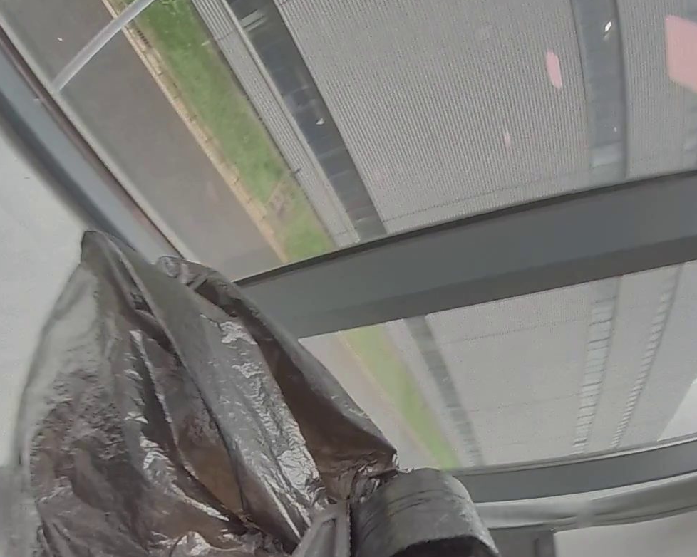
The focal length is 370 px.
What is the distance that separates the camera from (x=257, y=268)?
2.831ft

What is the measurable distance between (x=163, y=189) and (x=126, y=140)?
125mm

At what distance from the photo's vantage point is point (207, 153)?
67.3cm

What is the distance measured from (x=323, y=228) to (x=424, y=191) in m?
0.216

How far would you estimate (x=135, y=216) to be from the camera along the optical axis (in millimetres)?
760

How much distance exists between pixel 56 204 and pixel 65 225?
0.047m

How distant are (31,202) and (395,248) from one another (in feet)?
2.349

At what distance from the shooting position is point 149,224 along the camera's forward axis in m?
0.797

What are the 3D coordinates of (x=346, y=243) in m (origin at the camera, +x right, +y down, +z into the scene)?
(-0.005, -0.072, 0.773)

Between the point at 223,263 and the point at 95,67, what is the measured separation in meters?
0.501

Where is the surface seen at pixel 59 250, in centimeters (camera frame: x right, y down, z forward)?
(-56.5, -6.8, 61.1)

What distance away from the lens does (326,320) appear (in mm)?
714

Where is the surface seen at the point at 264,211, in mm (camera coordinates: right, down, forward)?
(-170, -138, 739)

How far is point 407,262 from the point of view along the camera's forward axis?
26.42 inches

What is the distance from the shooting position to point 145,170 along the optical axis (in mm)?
688

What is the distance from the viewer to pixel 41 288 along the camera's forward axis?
56.0 centimetres

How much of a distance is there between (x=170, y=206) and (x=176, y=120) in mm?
196

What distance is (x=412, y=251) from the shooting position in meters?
0.682
